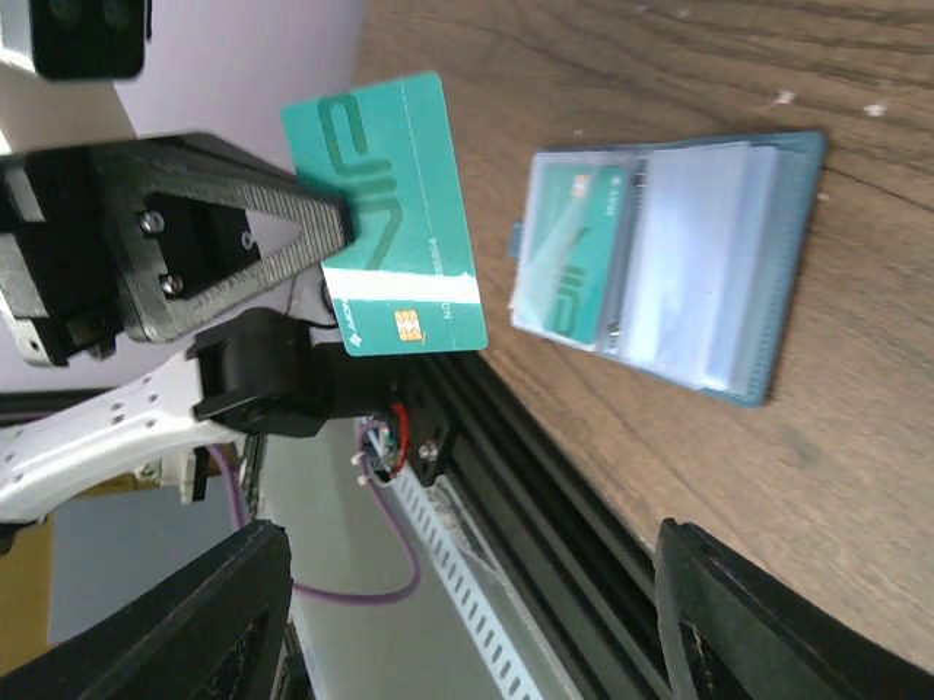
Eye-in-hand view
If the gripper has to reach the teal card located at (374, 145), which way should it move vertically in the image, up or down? up
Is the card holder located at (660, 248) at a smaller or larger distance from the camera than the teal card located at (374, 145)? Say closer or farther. farther
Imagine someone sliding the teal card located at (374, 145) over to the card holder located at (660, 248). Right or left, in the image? right
